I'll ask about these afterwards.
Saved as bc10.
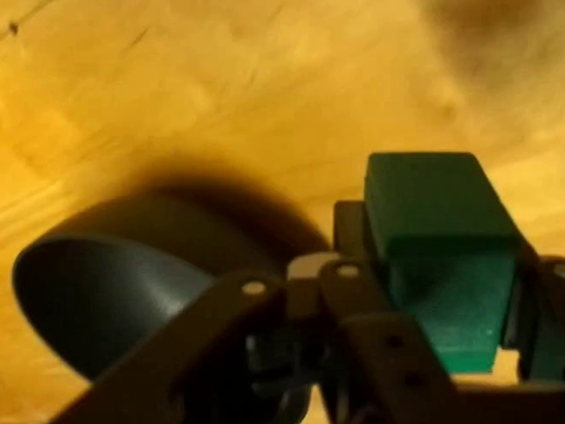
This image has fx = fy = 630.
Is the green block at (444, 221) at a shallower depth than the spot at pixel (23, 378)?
yes
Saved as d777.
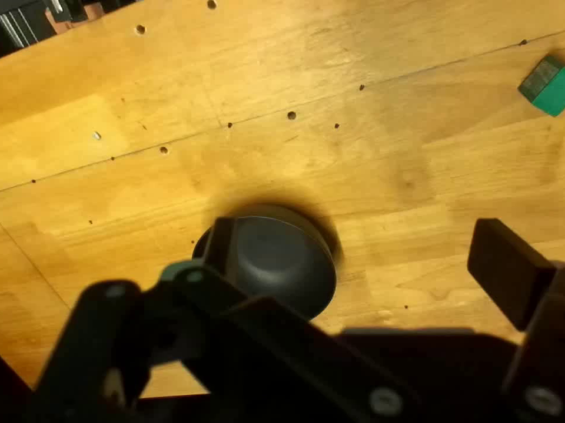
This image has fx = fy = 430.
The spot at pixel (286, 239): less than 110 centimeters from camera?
yes
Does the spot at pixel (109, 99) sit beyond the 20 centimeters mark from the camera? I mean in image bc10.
yes
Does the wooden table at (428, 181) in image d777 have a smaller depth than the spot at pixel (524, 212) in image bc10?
no
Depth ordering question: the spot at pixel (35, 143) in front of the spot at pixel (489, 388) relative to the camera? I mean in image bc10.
no
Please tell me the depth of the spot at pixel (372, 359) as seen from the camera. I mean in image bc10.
9.2 centimeters
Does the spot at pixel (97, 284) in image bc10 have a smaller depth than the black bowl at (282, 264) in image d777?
yes
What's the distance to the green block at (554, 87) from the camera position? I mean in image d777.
38.0 centimeters
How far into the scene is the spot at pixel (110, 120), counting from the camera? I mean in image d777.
51.7 centimeters
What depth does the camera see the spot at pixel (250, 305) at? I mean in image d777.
9.4 centimeters
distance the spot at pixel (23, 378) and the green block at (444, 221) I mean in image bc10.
58.2 centimeters
